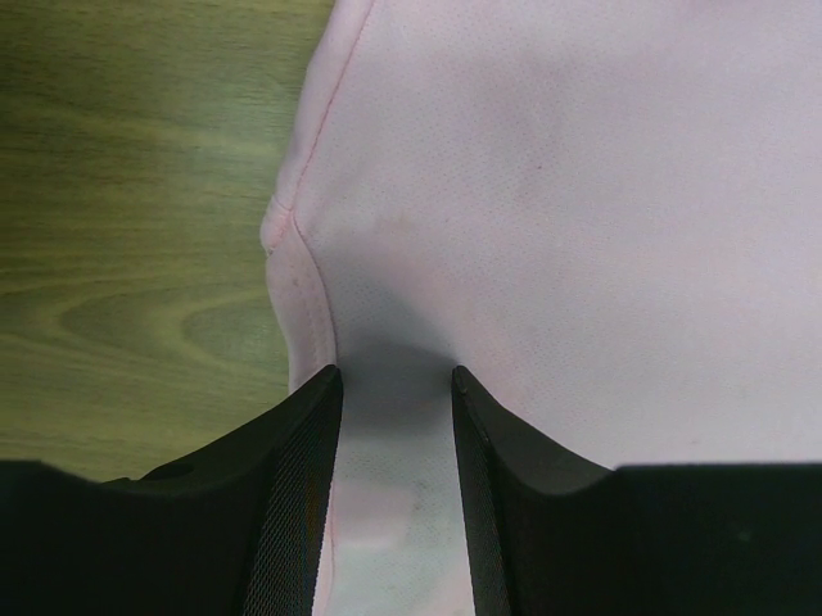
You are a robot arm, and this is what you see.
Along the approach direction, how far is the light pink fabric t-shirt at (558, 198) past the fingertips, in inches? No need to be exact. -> 1 in
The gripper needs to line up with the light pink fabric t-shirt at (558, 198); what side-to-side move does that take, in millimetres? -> right: 45 mm
